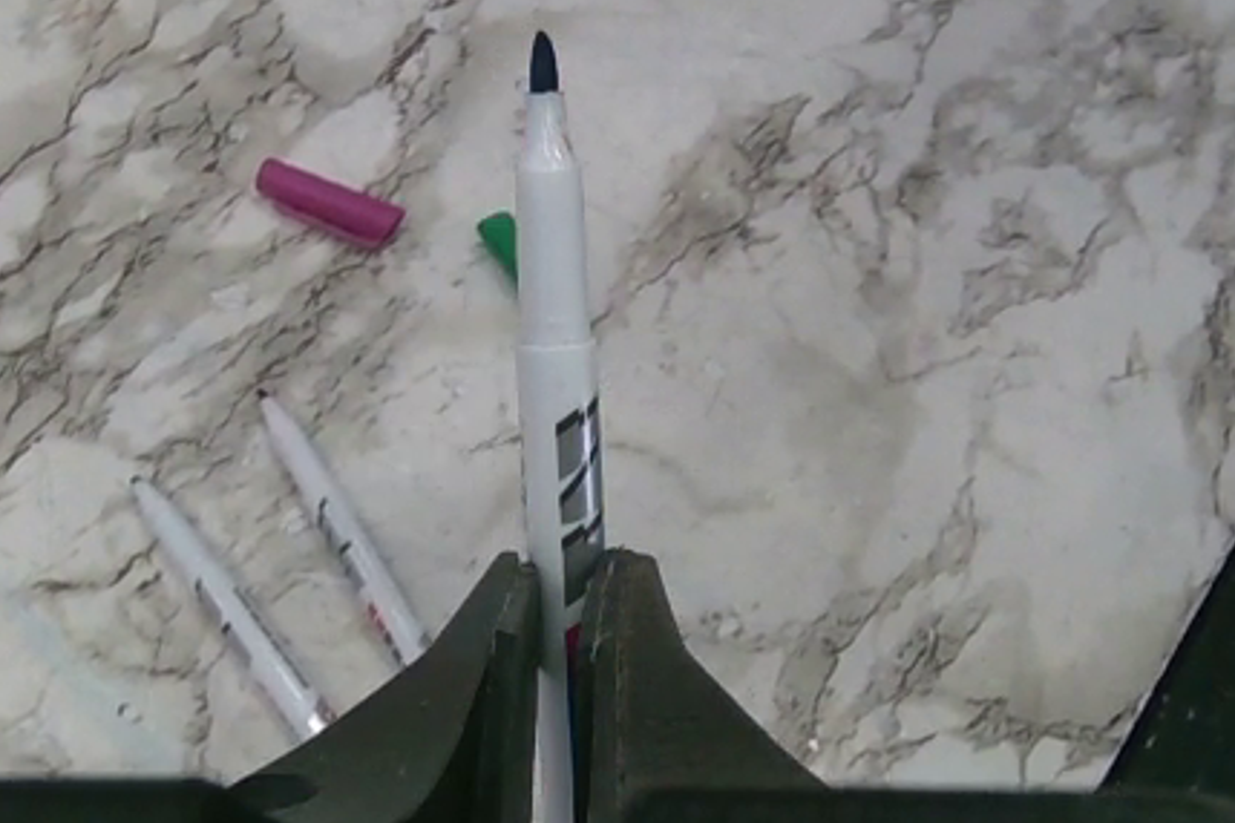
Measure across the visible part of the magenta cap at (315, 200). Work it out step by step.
Physical size ≈ 4.2 cm
Edge pixels: (256, 177), (395, 232)
Size in pixels = √((395 - 256)² + (232 - 177)²) = 149 px
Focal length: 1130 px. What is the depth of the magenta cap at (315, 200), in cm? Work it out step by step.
Depth = focal length · physical size / size in pixels = 1130 · 4.2 / 149 = 31.9 cm
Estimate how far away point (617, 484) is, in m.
0.320
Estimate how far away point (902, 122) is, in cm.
40.3
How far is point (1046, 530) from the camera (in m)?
0.351
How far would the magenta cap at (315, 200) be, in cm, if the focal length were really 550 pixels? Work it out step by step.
Depth = focal length · physical size / size in pixels = 550 · 4.2 / 149 = 15.5 cm
